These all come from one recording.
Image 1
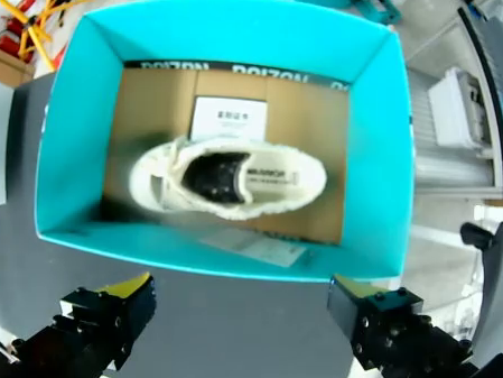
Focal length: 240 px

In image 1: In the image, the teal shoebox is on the left.
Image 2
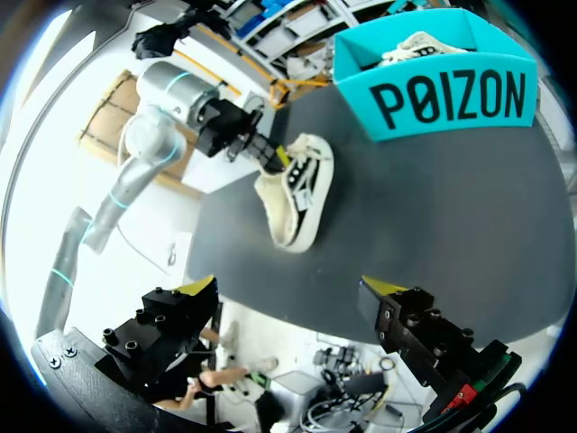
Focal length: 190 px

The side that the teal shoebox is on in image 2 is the right.
